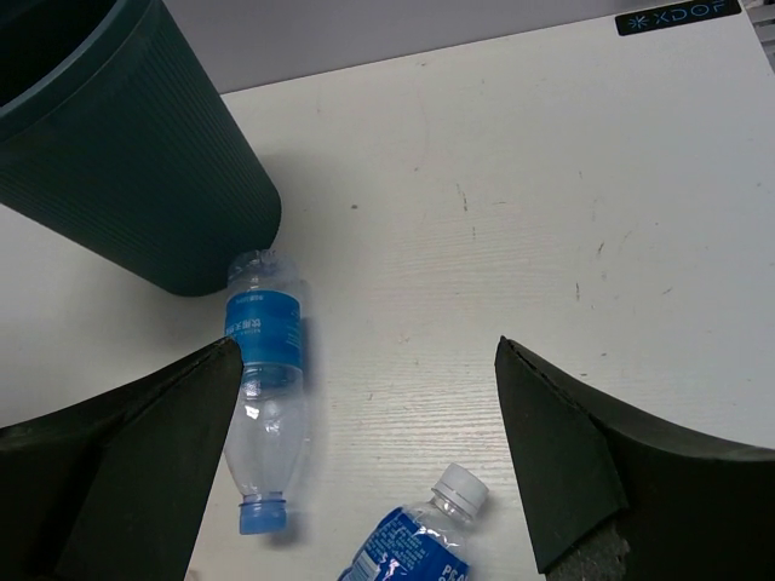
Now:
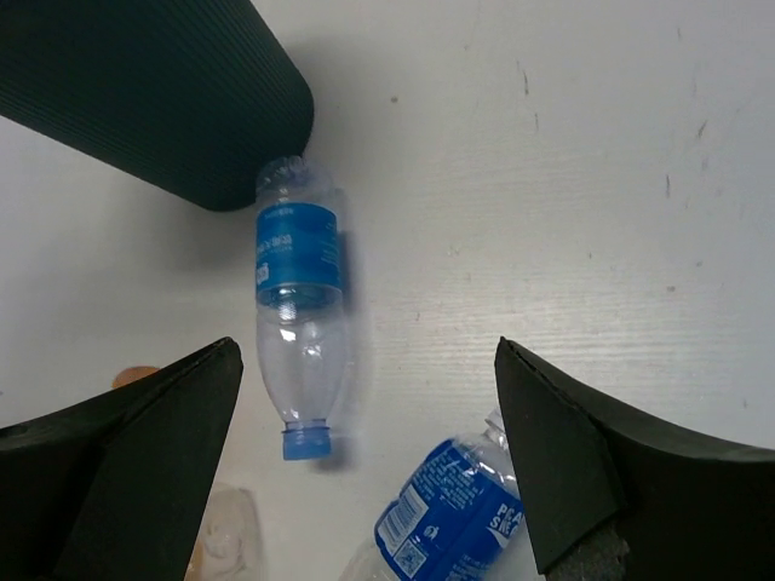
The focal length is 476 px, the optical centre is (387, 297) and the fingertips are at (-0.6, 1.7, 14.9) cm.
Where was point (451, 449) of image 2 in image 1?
[401, 515]
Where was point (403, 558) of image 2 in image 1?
out of view
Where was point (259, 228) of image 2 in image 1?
[229, 311]
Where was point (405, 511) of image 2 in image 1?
[358, 575]
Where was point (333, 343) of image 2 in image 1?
[292, 420]
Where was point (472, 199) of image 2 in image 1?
[420, 294]
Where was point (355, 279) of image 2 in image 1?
[314, 361]
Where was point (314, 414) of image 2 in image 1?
[271, 487]
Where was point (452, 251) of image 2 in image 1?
[402, 338]
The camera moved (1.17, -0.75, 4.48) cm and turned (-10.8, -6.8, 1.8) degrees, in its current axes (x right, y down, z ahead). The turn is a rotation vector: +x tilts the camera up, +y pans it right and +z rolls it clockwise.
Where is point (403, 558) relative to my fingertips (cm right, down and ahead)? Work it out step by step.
In image 1: out of view, so can't triangulate
Depth ≈ 24.5 cm
Right of the camera ≈ 0.8 cm
Down from the camera ≈ 13.6 cm
From the fingertips = (right, down, depth) − fingertips = (0.8, 13.6, 24.5) − (-0.6, 1.7, 14.9) = (1.4, 11.9, 9.6) cm
Between the fingers? no
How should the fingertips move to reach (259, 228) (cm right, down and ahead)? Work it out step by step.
In image 1: (229, 311)
Lens distortion: small
Corrected for the turn = (229, 311) rotated by (10.8, 6.8, -1.8) degrees = (287, 226)
Parallax in x = 287 − 259 = 28 px
Pixels from centre = 287 − 387 = -100 px
Depth = (focal length × move right − pixels from centre × move ahead) / parallax = (476 × 1.17 − (-100) × 4.48) / 28 = (556.92 − (-448)) / 28 = 1004.92 / 28 = 35.9 cm
Right of the camera = (x − centre x) × depth / focal length = (259 − 387) × 35.9 / 476 = -9.7 cm
Down from the camera = (y − centre y) × depth / focal length = (228 − 297) × 35.9 / 476 = -5.2 cm
From the fingertips = (right, down, depth) − fingertips = (-9.7, -5.2, 35.9) − (-0.6, 1.7, 14.9) = (-9.1, -6.9, 21.0) cm
Between the fingers? no
